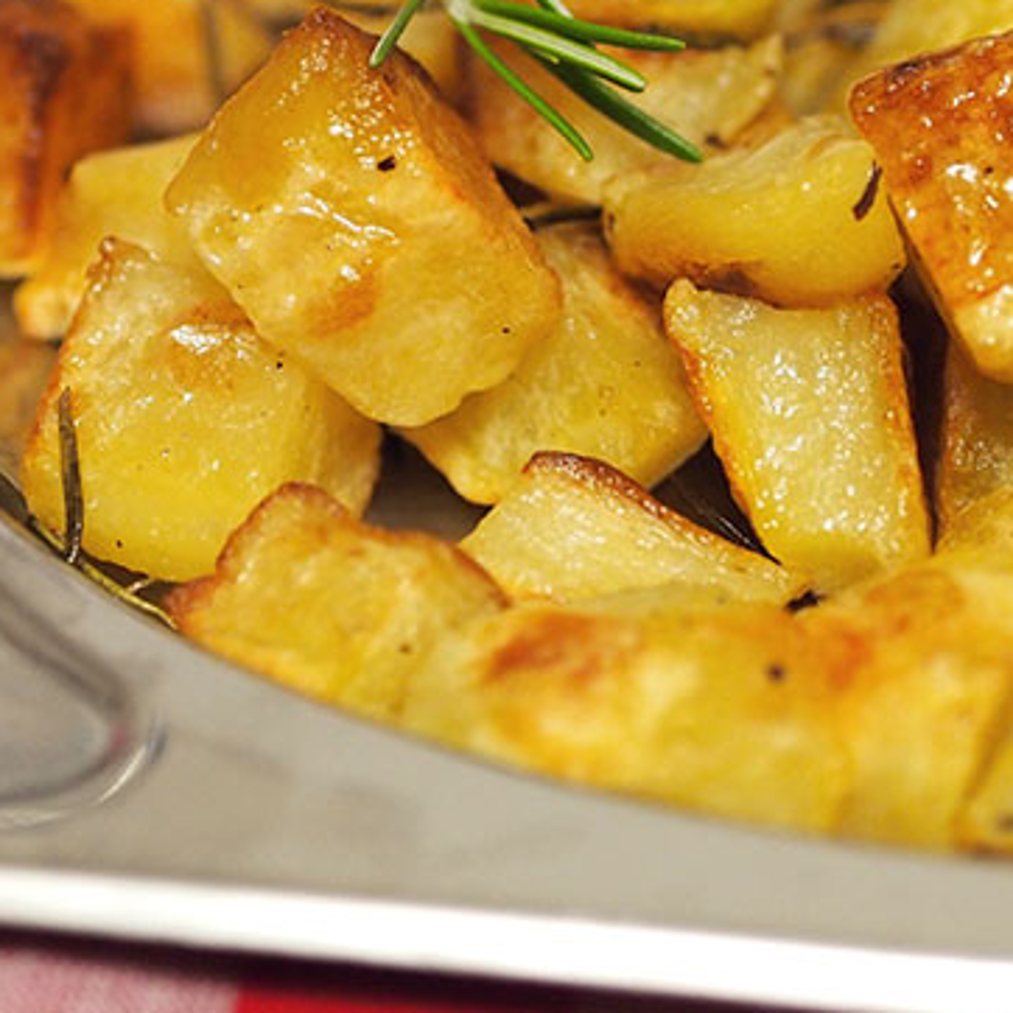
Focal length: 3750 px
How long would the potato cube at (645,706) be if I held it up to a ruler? It measures roughly 2.7 centimetres.
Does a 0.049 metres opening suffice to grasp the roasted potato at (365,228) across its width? Yes.
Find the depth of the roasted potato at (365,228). That's 25.9 centimetres.
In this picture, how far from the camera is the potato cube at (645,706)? Maybe 23.6 centimetres.
